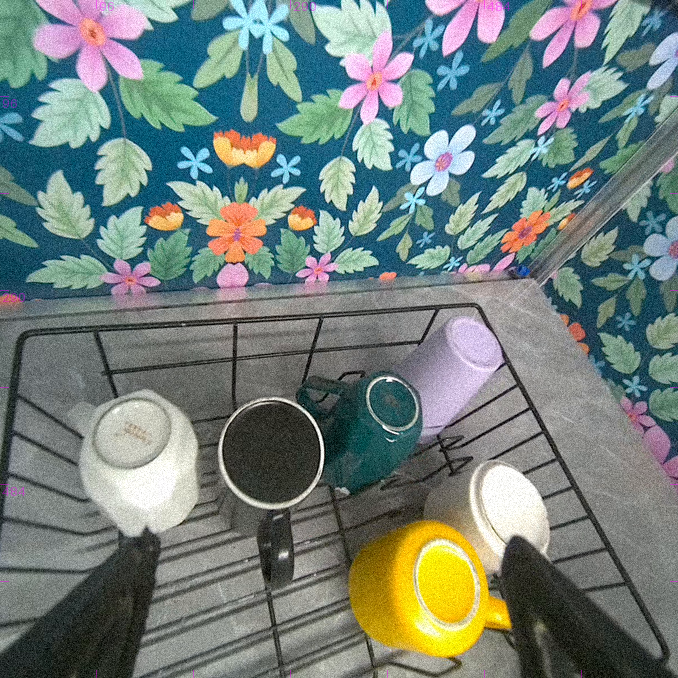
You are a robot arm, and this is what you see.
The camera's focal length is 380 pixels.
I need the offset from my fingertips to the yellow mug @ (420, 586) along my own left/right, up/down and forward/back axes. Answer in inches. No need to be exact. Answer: 3 inches right / 7 inches down / 4 inches forward.
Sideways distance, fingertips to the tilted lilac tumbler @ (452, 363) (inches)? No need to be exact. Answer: 5 inches right.
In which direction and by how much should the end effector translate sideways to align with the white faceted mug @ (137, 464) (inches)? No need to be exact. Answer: 5 inches left.
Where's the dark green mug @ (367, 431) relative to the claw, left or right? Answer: Right.
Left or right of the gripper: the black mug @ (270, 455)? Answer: Left.
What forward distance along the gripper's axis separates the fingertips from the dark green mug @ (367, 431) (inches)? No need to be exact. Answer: 7 inches.
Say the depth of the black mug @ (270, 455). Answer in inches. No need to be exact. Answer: 11 inches.
